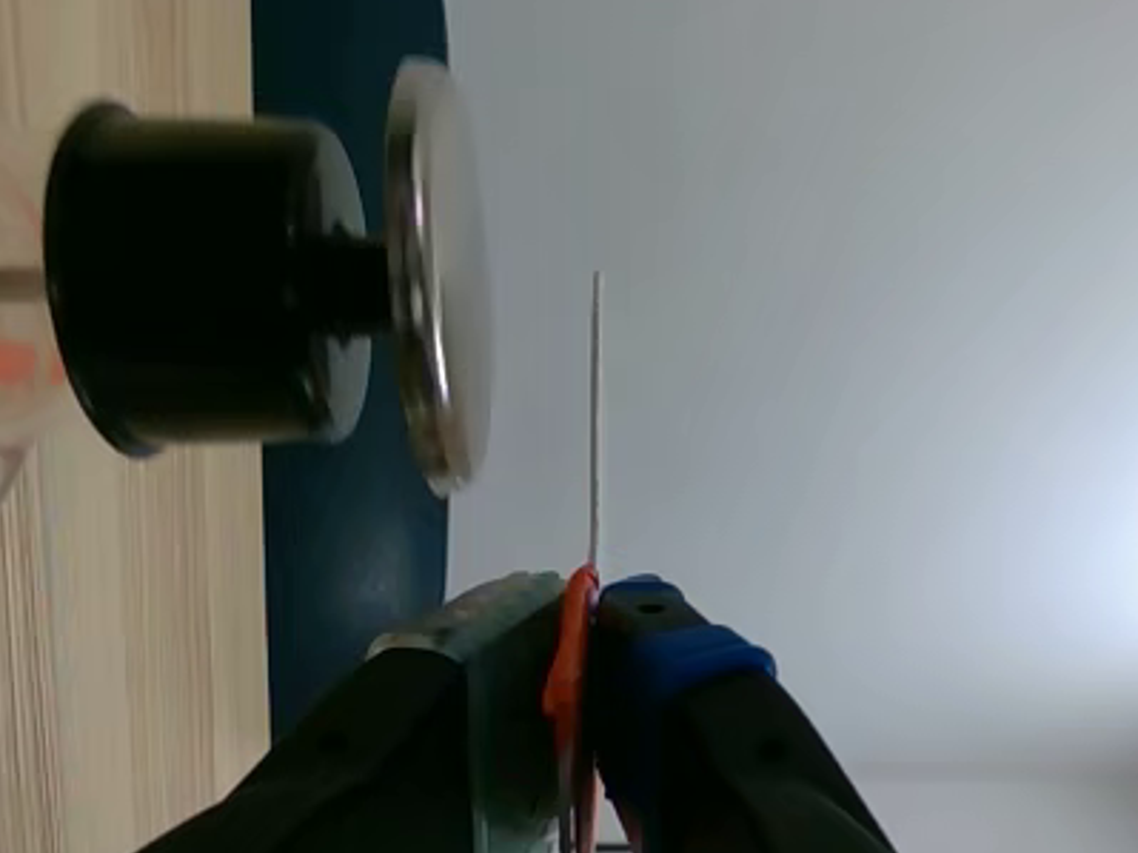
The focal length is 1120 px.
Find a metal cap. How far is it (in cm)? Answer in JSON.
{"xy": [429, 175], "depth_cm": 11.1}
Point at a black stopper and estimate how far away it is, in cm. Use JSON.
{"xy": [212, 269], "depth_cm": 11.4}
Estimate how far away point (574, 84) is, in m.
1.01
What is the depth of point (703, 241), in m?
1.17
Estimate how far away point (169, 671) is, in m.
0.42
